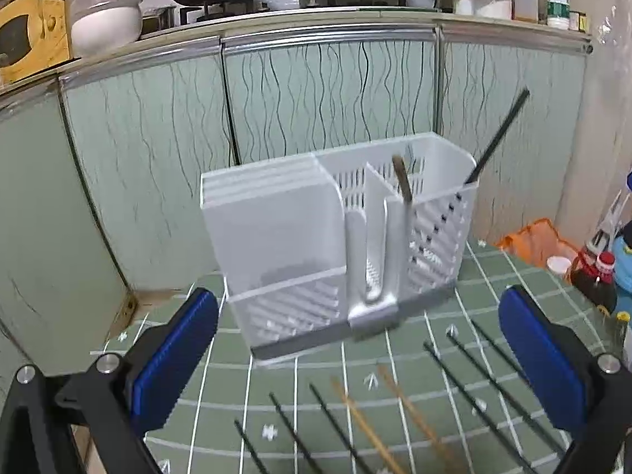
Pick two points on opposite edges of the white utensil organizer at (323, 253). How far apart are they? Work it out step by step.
Real span: about 19.2 cm
Edge pixels: (331, 149), (370, 333)
Span in the image = sqrt((370 - 331)^2 + (333 - 149)^2) = 188 px
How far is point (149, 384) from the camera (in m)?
0.061
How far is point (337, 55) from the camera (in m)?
0.649
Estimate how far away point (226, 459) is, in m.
0.215
